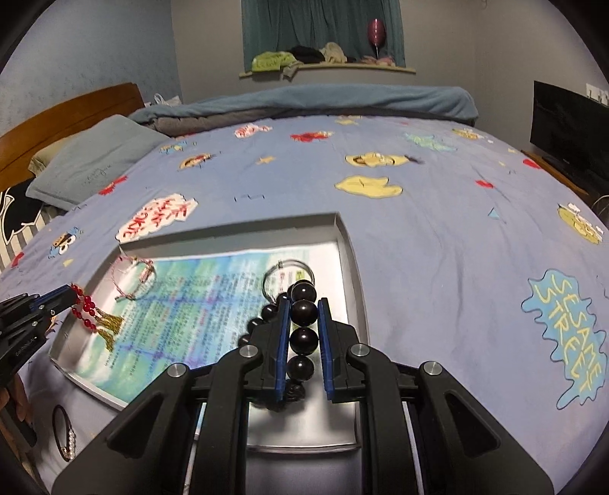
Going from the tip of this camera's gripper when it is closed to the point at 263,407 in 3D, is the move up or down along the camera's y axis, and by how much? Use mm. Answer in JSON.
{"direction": "down", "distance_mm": 61}

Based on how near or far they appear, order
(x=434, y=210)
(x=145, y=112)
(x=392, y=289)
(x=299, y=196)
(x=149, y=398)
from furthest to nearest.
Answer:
(x=145, y=112), (x=299, y=196), (x=434, y=210), (x=392, y=289), (x=149, y=398)

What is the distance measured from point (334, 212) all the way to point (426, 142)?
19.48 inches

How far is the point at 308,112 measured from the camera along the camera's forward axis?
0.921 meters

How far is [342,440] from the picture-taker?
0.097 m

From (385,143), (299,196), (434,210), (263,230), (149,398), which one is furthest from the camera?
(385,143)

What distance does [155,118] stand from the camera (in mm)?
953

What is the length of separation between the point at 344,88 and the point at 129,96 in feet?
4.823

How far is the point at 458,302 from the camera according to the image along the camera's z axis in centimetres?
15.7

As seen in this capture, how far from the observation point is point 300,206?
1.008 ft

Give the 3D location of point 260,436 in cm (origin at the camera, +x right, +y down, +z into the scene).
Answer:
(-2.4, 10.9, 10.4)

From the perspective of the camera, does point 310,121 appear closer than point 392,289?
No

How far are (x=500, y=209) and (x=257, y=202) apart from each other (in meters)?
0.369

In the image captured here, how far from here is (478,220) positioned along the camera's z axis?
9.33 inches

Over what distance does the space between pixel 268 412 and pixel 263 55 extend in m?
2.424

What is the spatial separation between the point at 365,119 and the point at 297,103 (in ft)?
1.052

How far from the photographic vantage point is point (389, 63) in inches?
61.12

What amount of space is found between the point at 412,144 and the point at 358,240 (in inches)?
16.74

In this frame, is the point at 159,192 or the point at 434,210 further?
the point at 159,192

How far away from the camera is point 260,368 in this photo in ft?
0.223

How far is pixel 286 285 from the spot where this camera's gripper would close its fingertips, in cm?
7.3

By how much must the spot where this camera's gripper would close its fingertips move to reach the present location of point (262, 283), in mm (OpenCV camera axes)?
(-36, -6, 77)

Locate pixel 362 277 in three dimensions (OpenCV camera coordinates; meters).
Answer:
(0.053, 0.024, 0.198)

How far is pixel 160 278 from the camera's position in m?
0.232

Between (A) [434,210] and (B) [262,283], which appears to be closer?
(B) [262,283]

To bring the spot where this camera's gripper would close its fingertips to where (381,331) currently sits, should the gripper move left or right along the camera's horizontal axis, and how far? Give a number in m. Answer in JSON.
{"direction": "right", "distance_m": 0.056}

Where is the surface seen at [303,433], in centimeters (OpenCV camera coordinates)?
(0.1, 10.6, 10.5)
